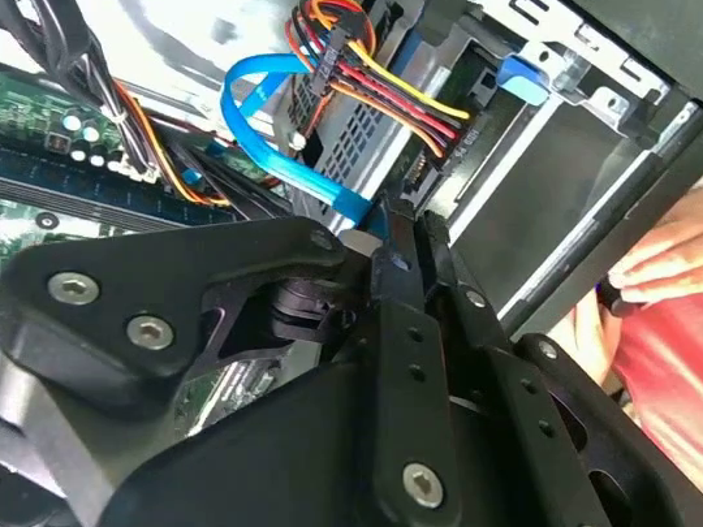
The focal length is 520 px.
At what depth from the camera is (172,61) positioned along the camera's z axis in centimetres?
28.4

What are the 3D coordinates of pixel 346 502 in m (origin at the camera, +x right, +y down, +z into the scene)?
(-0.001, 0.031, 0.067)

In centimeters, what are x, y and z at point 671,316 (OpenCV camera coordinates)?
(38.0, 6.4, 59.5)

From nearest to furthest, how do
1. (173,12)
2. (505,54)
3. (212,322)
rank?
(212,322) → (505,54) → (173,12)

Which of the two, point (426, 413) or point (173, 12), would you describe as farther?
point (173, 12)

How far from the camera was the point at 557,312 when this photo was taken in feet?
0.72

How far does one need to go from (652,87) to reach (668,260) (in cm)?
31.0

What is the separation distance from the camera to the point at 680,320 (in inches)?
23.10

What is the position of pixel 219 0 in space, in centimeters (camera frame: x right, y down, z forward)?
(-6.9, -13.8, 26.9)

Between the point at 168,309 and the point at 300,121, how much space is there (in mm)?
185

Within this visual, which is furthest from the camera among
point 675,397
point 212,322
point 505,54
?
point 675,397

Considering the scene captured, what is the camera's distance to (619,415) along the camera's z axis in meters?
0.10

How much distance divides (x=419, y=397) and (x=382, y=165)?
0.12 metres

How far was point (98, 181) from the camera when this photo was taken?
11.18 inches

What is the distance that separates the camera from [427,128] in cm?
16.4

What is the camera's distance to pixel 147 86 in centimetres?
28.9

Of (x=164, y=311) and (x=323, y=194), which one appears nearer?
(x=164, y=311)

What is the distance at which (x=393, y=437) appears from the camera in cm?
6.9

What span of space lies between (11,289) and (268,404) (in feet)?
0.12

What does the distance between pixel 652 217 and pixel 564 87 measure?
66mm

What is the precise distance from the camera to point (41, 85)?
0.864 ft

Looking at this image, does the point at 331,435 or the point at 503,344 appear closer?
the point at 331,435

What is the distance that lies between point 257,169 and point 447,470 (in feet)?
0.76
